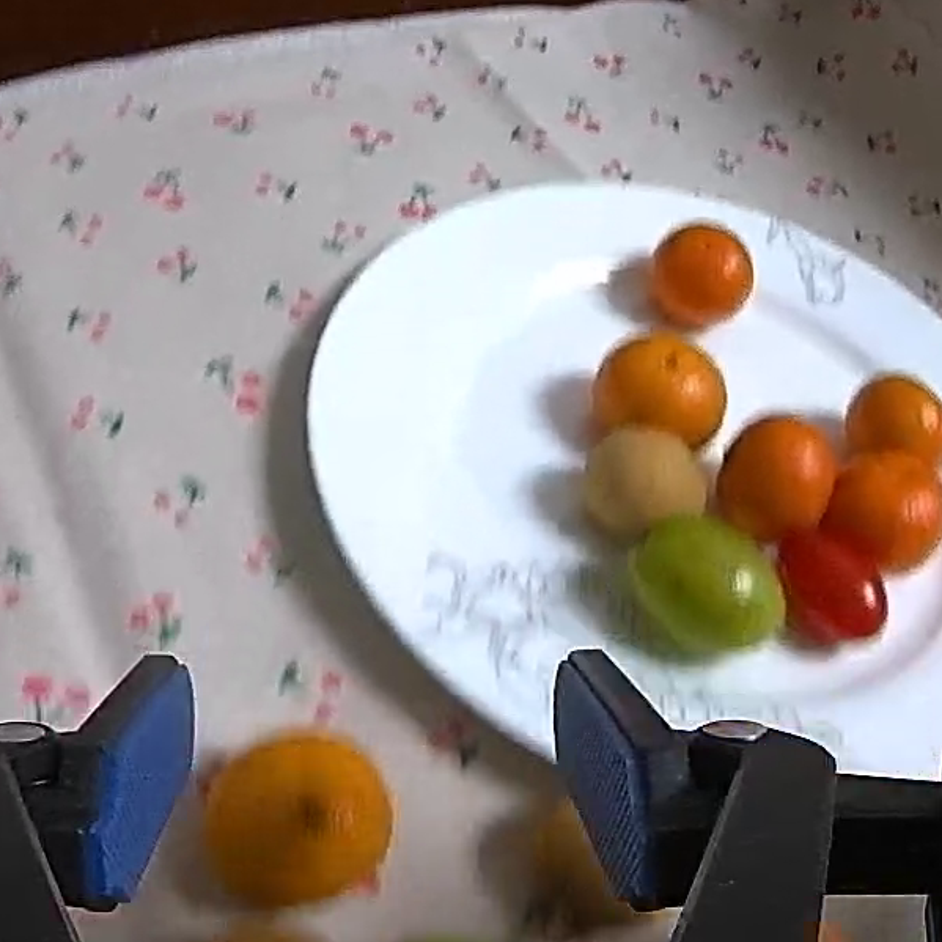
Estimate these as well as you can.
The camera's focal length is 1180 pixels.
[request] Which vertical rule-of-thirds line is the red tomato located at (831, 587) nearer to: left or right?
[reply] Right.
[request] When adding a border on one side to centre the tan fruit located at (643, 485), which side is left without a border, left or right?
[reply] Left.
[request] In a horizontally flipped copy of this photo, is the tan fruit located at (643, 485) to the left or right of the red tomato located at (831, 587)?
[reply] Right.
[request] Suppose the green fruit located at (703, 582) gets bumped leftward in the photo. Does that move it toward the centre?
[reply] Yes.
[request] Measuring sideways from the green fruit located at (703, 582), which edge of the frame, left or right, could a ruler reach only in the longest distance?
[reply] Left.
